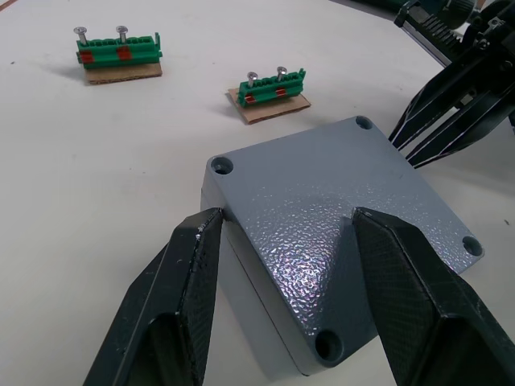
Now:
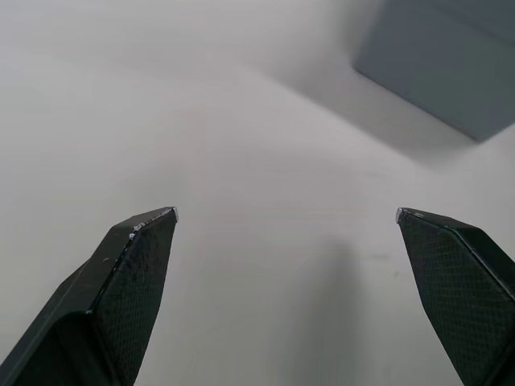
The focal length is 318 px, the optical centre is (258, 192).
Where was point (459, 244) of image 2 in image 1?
on the gripper
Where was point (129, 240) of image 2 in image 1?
on the gripper
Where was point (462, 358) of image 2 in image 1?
on the gripper
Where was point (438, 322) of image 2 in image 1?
on the gripper
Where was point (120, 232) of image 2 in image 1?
on the gripper
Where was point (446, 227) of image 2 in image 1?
on the gripper
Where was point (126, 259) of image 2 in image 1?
on the gripper
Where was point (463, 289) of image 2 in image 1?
on the gripper
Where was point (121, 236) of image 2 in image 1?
on the gripper
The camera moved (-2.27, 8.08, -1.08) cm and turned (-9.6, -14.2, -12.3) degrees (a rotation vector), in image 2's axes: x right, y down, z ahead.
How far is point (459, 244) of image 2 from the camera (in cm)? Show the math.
Same point in image 1: it moves with the camera, so can't triangulate
Estimated depth ~ 6.9 cm
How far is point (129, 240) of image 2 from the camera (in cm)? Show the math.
Same point in image 1: it moves with the camera, so can't triangulate
Estimated depth ~ 6.8 cm
